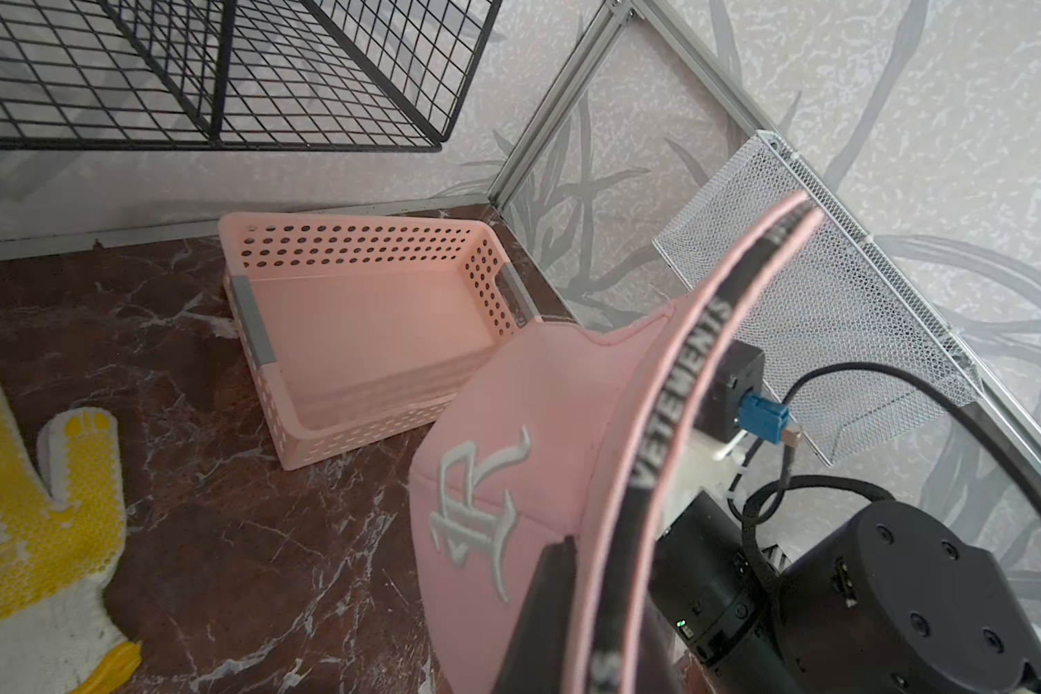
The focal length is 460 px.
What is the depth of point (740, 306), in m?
0.073
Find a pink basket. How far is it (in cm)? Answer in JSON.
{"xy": [376, 306], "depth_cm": 53.2}
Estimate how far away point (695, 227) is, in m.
0.608
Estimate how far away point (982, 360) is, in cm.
55.3
